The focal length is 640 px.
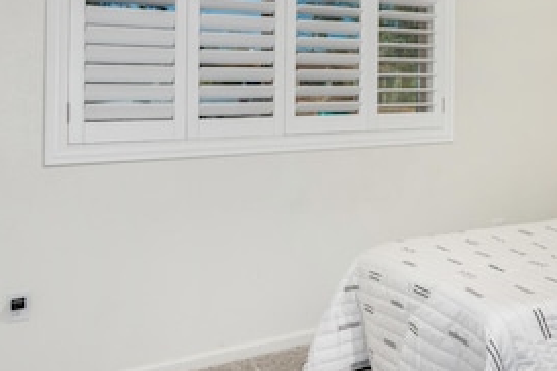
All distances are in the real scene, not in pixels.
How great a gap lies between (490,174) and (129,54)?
2.06 metres

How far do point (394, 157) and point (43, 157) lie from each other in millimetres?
1621

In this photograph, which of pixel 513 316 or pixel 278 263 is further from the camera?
pixel 278 263

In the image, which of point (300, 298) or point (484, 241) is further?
point (300, 298)

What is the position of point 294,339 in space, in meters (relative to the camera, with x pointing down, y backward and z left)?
(0.73, -3.31, -0.10)

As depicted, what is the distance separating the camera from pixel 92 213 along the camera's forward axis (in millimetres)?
2936

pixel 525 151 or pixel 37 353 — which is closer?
pixel 37 353

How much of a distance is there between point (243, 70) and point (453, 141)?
1.26m

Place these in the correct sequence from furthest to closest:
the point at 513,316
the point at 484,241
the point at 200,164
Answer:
the point at 200,164 → the point at 484,241 → the point at 513,316

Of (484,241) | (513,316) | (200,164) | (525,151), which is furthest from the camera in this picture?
(525,151)

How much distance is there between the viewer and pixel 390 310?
7.60 ft

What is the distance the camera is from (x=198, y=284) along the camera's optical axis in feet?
10.3

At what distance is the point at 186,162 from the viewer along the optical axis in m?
3.03

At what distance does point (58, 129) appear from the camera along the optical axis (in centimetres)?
282

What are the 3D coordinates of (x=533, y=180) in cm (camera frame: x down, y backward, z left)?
(-2, -373, -155)

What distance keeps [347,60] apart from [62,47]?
127 centimetres

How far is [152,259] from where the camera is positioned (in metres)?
3.05

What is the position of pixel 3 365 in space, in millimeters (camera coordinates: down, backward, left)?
(668, -2898, 1017)

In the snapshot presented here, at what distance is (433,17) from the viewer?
11.0ft

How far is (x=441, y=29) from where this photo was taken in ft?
11.1

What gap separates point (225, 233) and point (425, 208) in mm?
1089

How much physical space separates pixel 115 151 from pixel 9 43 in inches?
22.7

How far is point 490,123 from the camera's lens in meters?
3.57
